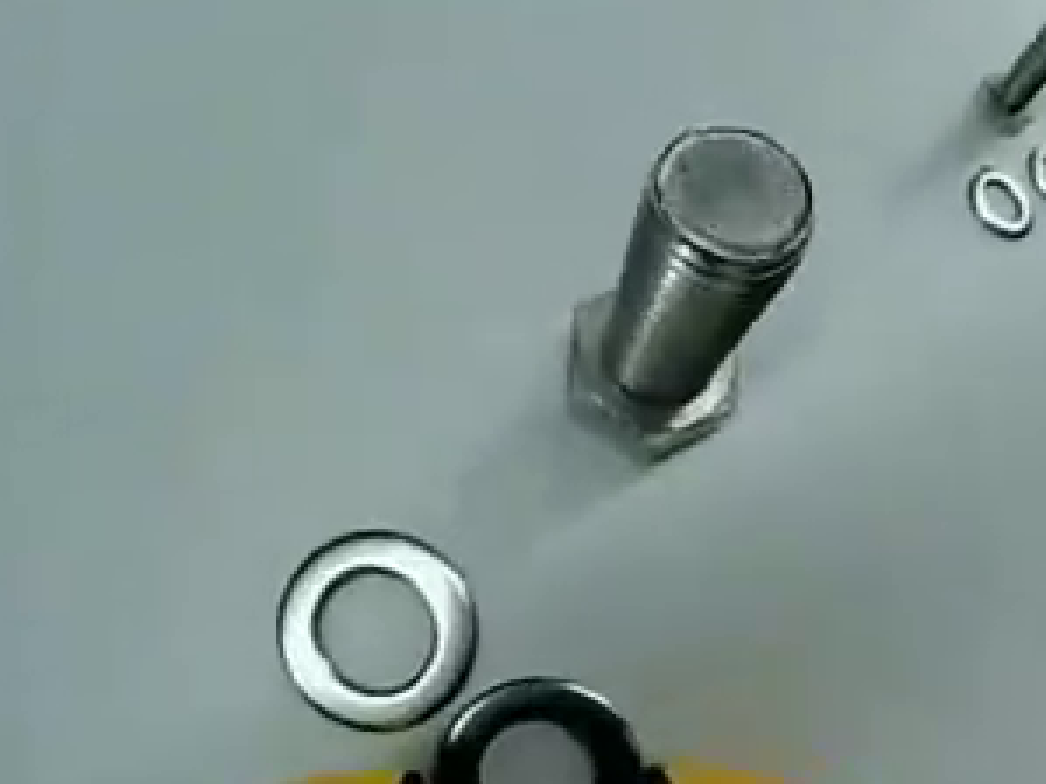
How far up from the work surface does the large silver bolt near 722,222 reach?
Approx. 0.066 m
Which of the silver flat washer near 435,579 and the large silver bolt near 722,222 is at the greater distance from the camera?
The silver flat washer
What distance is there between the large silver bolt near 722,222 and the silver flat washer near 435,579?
Approx. 0.082 m
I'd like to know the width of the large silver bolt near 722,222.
Approx. 0.017 m
